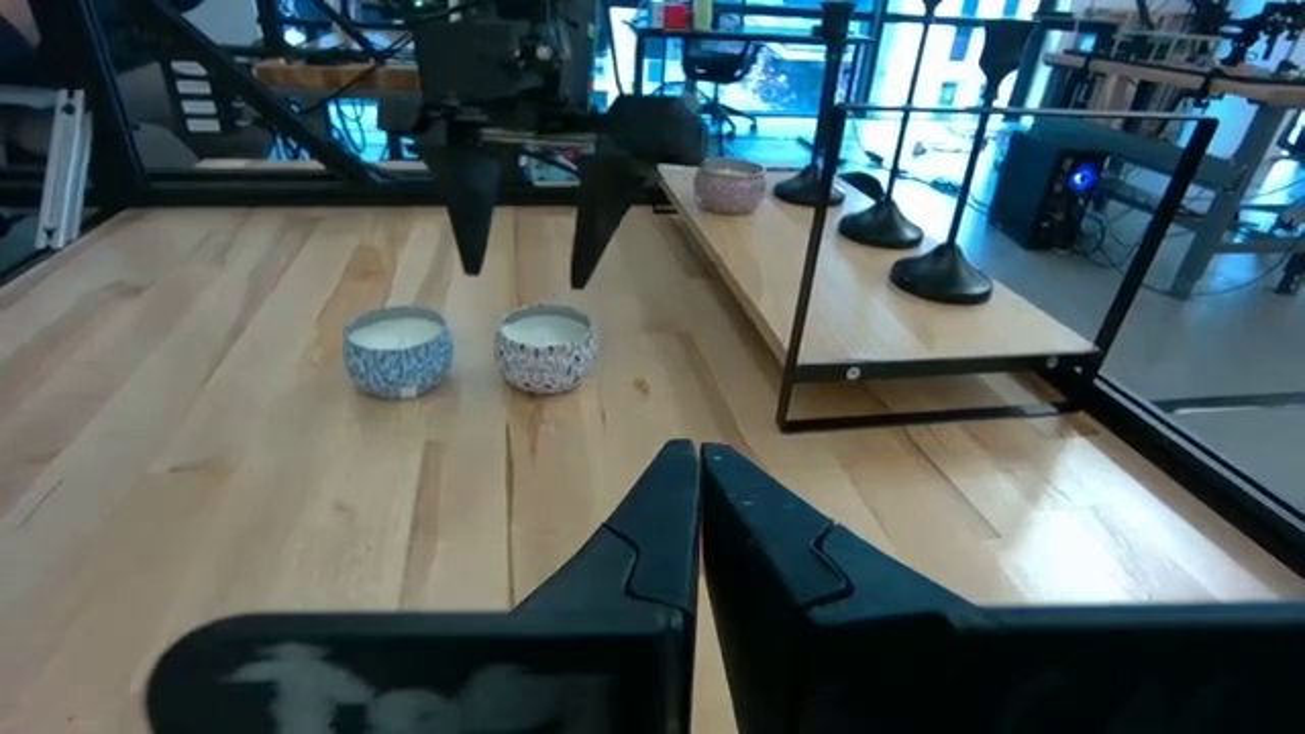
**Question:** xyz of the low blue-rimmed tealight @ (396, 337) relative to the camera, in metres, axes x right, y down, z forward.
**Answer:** -0.153, -0.019, 0.399

